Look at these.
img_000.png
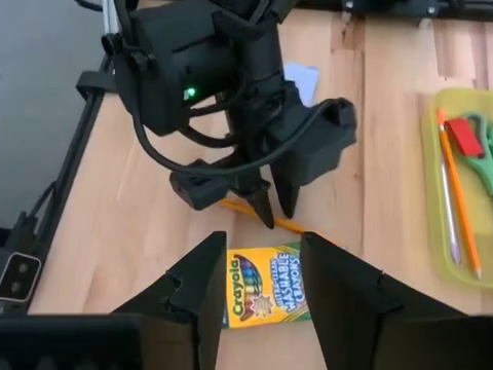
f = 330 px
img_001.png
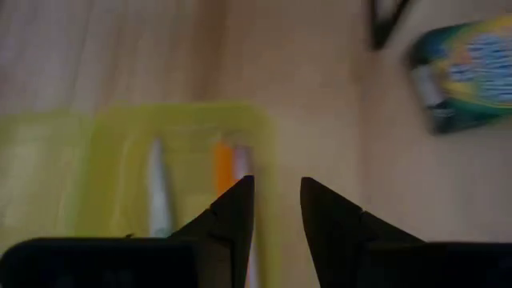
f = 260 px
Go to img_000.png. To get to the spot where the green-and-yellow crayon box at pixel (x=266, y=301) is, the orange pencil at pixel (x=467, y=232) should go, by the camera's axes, 8.3 inches left, 2.4 inches down and 1.0 inches back.
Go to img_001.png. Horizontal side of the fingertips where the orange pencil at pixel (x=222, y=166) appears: left
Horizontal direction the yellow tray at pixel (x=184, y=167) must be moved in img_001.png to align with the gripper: right.
